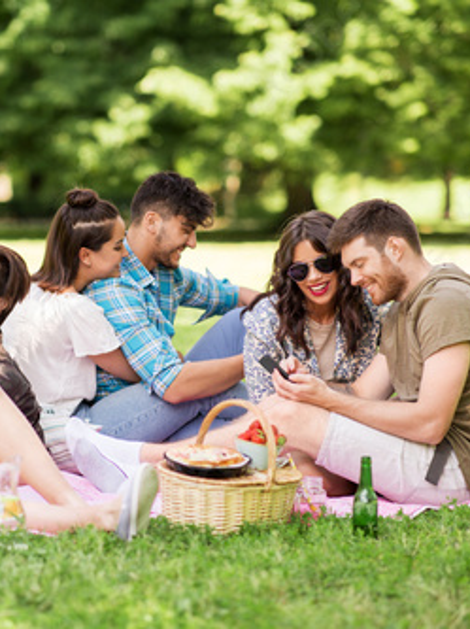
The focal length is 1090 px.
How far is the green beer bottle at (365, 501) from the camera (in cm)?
408.6
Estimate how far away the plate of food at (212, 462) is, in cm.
428.9
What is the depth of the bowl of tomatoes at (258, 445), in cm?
432.4
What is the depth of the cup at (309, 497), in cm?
454.3
